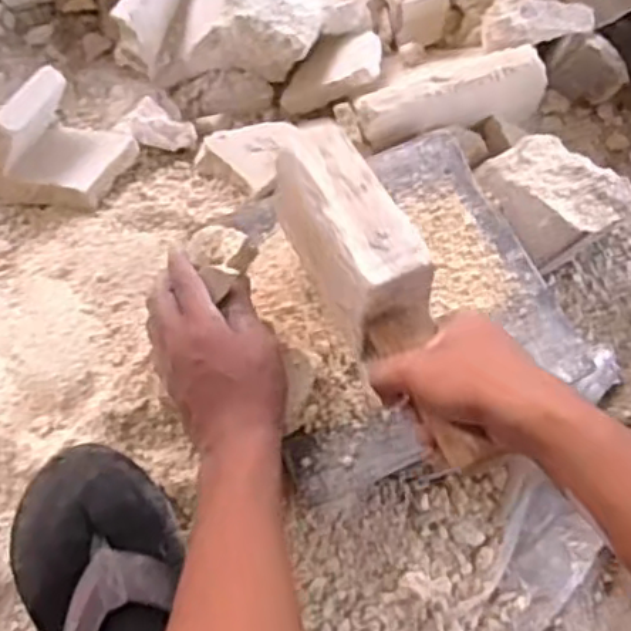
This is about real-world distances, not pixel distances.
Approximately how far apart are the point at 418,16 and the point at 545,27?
0.394ft

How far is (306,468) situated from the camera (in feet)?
2.000

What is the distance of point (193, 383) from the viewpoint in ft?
1.778

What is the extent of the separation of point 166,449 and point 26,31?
0.464 meters

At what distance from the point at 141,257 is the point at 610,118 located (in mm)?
465

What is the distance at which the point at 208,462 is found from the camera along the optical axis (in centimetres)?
52.7

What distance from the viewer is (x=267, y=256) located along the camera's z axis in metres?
0.668

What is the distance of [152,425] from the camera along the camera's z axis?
609mm

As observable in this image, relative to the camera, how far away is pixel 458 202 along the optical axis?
0.685 metres

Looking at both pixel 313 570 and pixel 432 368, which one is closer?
pixel 432 368

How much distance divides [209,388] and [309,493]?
122mm

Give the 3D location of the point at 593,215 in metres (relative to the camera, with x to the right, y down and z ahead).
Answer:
(0.229, -0.083, 0.663)

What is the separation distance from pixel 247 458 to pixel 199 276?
139 millimetres

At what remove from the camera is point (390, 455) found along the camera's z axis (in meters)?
0.619

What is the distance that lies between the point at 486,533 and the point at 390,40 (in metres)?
0.464

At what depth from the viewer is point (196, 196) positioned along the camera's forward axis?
2.373ft

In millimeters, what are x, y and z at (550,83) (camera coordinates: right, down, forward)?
(222, -218, 755)

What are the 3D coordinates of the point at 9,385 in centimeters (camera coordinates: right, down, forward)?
(-21.8, 5.0, 62.2)

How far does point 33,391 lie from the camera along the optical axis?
2.029ft
